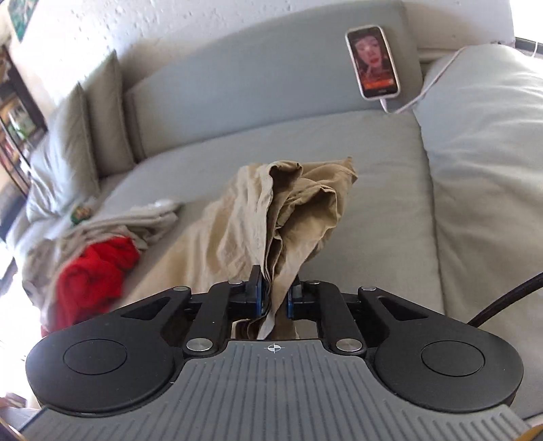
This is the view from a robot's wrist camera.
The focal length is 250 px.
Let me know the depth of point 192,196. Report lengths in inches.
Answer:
Around 17.5 inches.
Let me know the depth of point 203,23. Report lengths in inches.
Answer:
Around 22.2 inches.
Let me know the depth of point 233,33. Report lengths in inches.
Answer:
Around 19.8 inches.
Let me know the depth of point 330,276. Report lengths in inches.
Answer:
Around 9.4 inches.
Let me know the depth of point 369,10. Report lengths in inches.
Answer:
Around 14.3 inches.
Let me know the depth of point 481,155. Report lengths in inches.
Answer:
Around 8.6 inches.
